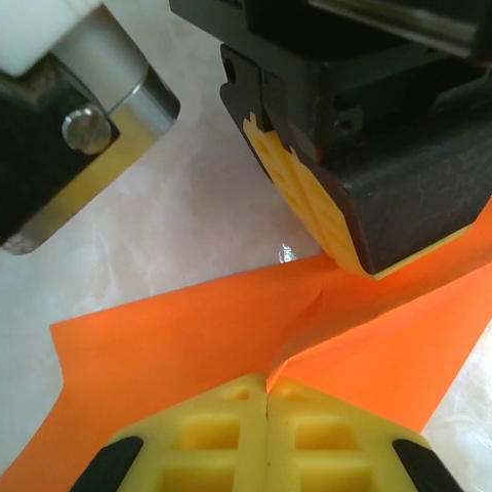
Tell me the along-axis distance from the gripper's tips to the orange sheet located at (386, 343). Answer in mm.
43 millimeters
